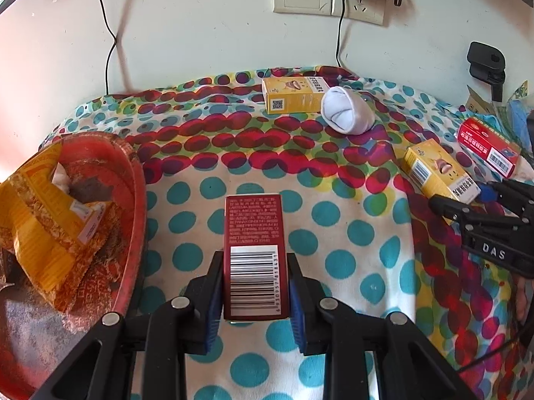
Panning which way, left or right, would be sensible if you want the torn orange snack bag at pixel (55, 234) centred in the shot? Left
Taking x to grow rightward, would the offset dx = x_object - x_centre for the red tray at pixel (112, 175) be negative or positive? Negative
